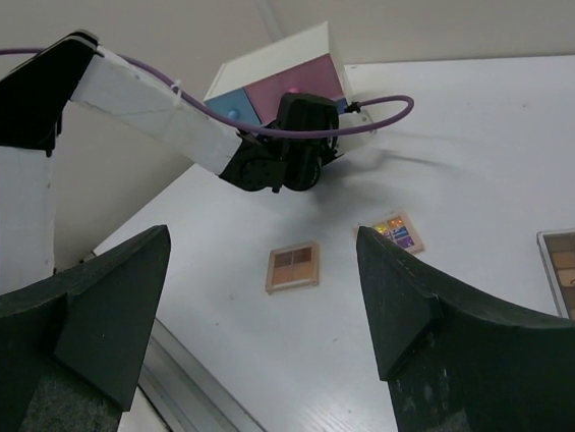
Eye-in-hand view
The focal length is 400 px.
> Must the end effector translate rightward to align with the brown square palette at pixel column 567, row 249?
Yes
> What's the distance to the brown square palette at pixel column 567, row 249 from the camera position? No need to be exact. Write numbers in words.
Thirty-eight centimetres
